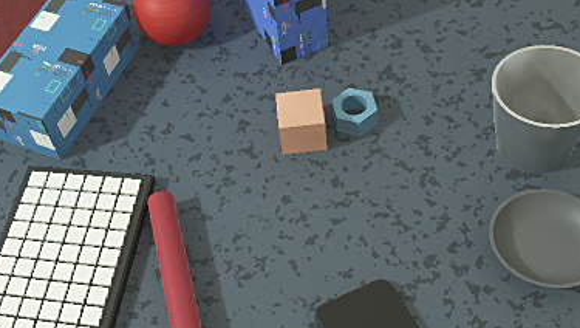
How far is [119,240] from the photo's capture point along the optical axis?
71.9 centimetres

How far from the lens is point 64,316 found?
67.8 cm

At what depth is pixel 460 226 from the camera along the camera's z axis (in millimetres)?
723

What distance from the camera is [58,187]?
76.0cm

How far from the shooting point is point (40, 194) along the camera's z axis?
75.9 cm

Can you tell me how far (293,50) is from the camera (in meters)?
0.840

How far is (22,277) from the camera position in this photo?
70.7cm

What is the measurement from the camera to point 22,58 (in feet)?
2.625

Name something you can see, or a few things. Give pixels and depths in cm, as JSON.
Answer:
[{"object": "bowl", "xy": [549, 239], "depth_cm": 70.5}, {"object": "block", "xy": [300, 121], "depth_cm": 75.1}]
